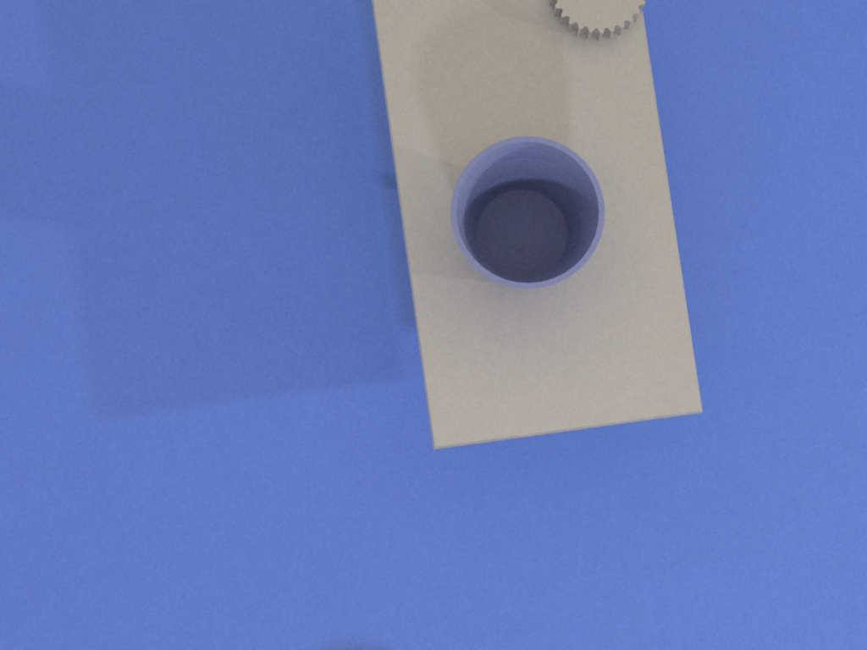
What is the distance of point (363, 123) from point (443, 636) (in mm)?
296

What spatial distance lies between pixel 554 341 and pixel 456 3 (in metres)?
0.19

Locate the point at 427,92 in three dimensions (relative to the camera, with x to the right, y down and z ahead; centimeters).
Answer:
(-0.3, -12.5, 136.6)

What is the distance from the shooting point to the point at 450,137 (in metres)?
1.36

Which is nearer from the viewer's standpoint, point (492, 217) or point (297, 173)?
point (492, 217)

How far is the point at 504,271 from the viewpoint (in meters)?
1.35

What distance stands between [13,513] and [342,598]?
0.629 ft

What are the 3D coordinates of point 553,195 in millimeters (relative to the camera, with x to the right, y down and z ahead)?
(64, -69, 1348)

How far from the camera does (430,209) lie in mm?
1359

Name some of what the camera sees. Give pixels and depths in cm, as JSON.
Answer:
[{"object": "cup", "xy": [527, 212], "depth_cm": 135.5}]

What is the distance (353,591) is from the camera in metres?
1.43

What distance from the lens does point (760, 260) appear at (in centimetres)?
144.6

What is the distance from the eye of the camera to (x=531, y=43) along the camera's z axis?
53.91 inches

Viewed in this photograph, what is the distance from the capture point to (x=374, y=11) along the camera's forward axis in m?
1.37

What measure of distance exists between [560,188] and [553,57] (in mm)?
83

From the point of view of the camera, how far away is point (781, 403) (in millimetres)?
1437

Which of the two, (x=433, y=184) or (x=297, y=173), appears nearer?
(x=433, y=184)
